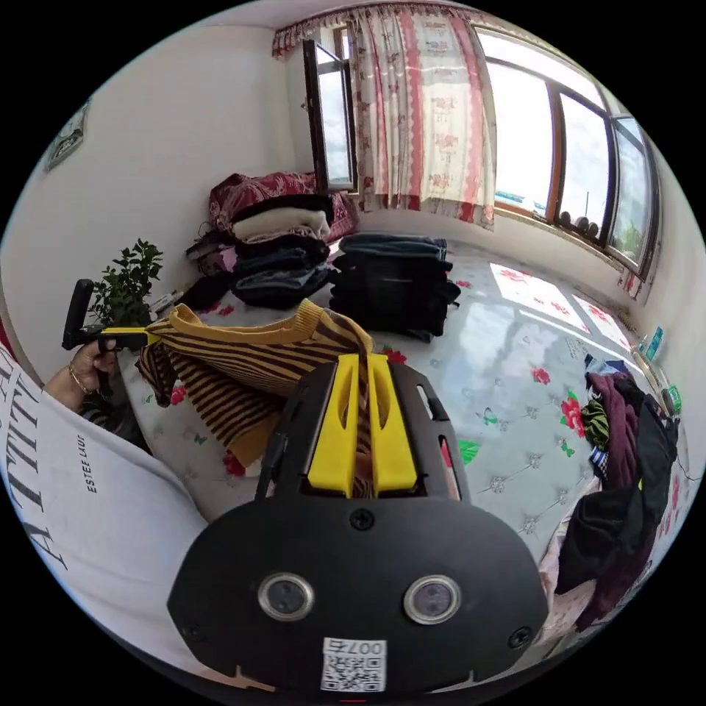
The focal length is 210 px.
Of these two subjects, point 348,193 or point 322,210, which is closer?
point 322,210

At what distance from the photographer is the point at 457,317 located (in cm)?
72.0

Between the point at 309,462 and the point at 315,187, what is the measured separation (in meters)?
1.775

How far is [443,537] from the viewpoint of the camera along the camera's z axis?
3.8cm

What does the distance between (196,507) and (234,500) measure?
0.100 meters

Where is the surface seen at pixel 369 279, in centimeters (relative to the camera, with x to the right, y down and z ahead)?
(4.5, -24.2, 59.5)

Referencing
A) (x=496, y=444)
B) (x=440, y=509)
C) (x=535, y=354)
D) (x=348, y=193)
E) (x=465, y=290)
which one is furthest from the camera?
(x=348, y=193)

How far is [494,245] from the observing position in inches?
48.96

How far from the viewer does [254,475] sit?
0.350 metres

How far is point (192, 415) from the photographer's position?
0.451 metres

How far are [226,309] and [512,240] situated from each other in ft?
6.401

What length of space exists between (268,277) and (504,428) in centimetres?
88.2

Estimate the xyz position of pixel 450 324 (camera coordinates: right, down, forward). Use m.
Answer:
(0.342, -0.127, 0.687)

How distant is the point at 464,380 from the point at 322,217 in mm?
730

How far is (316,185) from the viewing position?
46.94 inches

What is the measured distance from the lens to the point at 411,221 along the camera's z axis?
1.420 meters

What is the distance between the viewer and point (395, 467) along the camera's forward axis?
6.2 centimetres

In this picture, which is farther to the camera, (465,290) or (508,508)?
(465,290)

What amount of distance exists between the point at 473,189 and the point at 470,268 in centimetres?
67.9

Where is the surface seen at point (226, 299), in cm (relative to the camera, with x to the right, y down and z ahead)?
(-66.1, -31.3, 92.4)

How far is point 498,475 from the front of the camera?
327 mm

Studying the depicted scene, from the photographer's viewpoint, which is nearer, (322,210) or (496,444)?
(496,444)

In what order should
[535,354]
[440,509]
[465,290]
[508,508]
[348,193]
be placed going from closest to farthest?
[440,509] → [508,508] → [535,354] → [465,290] → [348,193]
